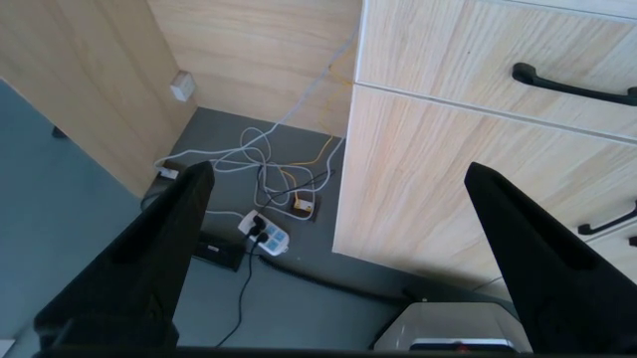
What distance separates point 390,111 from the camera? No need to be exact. Roughly 0.44 m from the viewpoint.
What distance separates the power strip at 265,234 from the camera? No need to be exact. Roughly 1.05 m from the viewpoint.
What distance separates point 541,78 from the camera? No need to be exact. Roughly 0.33 m from the viewpoint.
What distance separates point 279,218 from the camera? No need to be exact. Roughly 1.10 m from the viewpoint.
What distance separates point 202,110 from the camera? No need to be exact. Roughly 1.28 m from the viewpoint.
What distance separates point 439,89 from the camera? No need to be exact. Roughly 0.38 m from the viewpoint.
